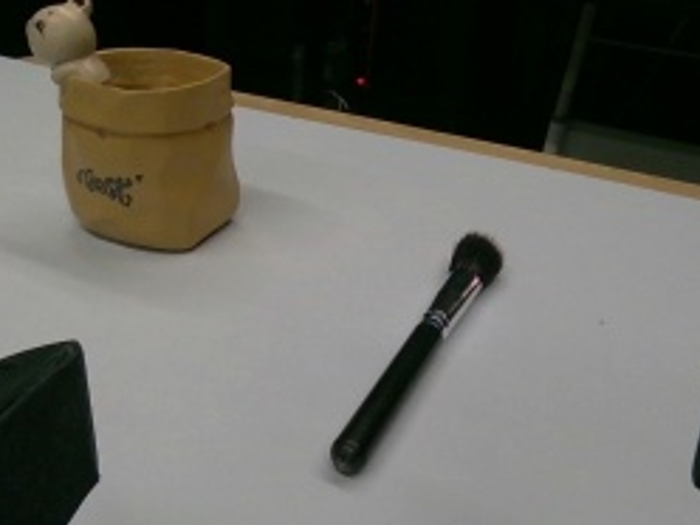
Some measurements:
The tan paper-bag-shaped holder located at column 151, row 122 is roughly 8cm across.
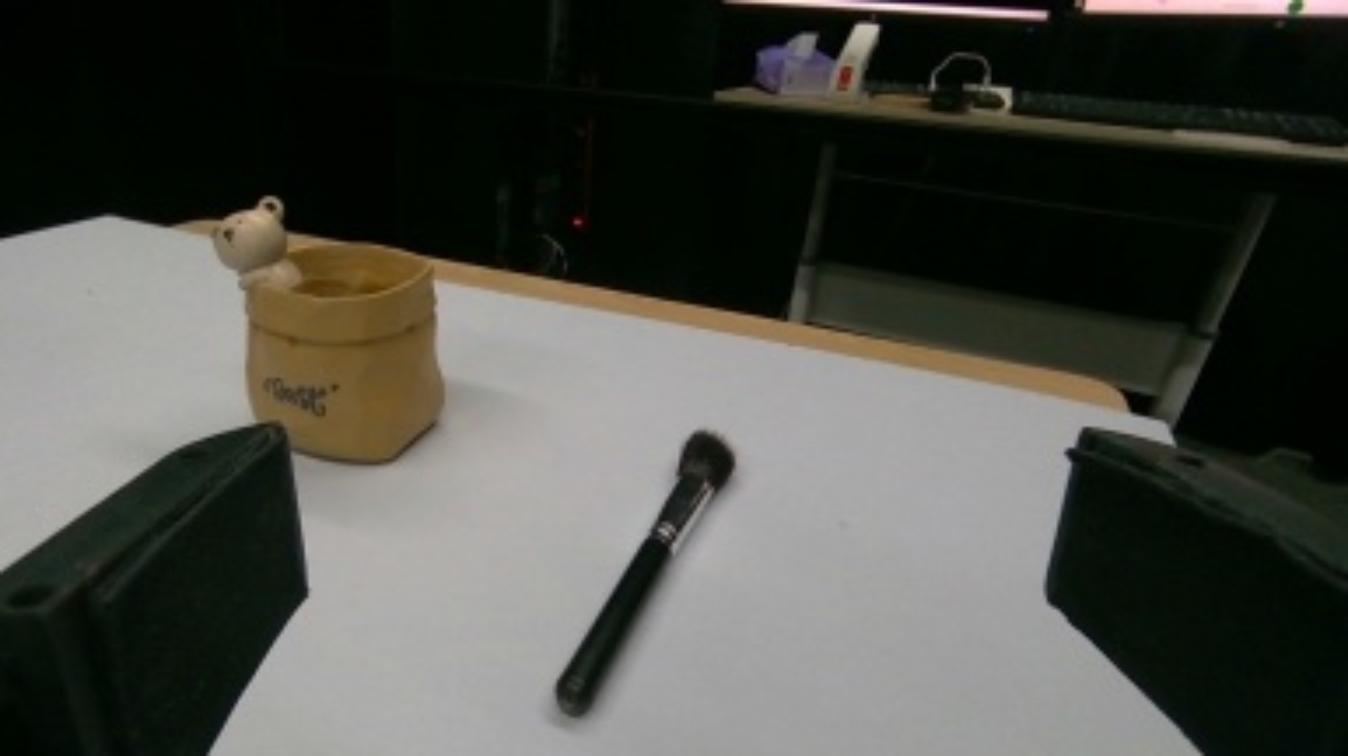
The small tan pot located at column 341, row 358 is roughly 8cm across.
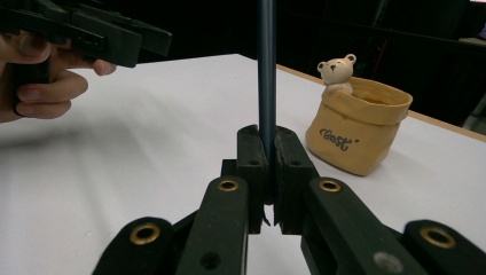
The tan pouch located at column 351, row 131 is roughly 7cm across.
